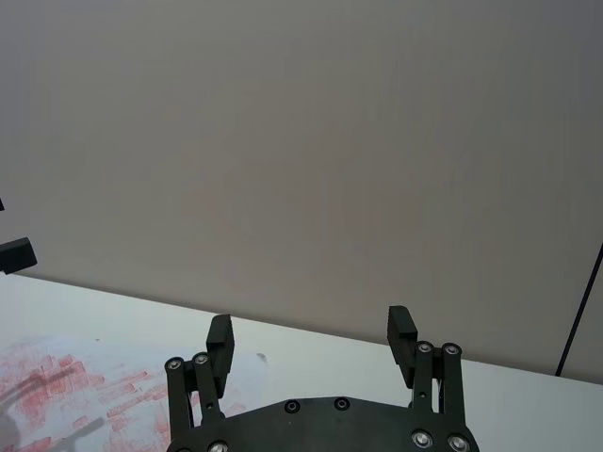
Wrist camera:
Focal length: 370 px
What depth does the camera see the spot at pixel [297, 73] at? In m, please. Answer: About 0.333 meters.
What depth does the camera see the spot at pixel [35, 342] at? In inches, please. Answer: About 16.5 inches.
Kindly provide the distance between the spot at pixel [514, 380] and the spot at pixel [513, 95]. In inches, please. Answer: About 11.3 inches.
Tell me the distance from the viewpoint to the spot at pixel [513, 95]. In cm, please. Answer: About 29.6 centimeters.
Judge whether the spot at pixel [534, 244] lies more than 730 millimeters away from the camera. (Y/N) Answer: N.
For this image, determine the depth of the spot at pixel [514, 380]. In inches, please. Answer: About 15.1 inches.
